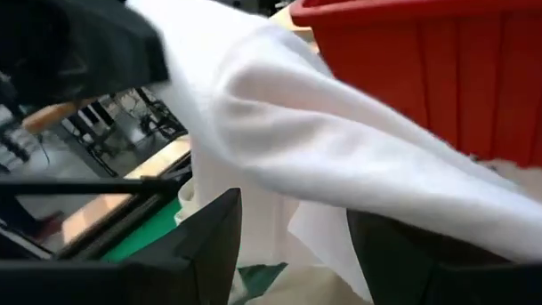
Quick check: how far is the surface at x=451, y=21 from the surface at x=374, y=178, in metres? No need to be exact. 0.25 m
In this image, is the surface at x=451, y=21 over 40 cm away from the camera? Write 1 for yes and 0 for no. 0
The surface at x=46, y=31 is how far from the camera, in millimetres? 103 mm
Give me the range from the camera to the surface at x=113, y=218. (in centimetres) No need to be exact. 50 cm
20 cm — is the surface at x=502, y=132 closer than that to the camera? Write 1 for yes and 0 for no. 0
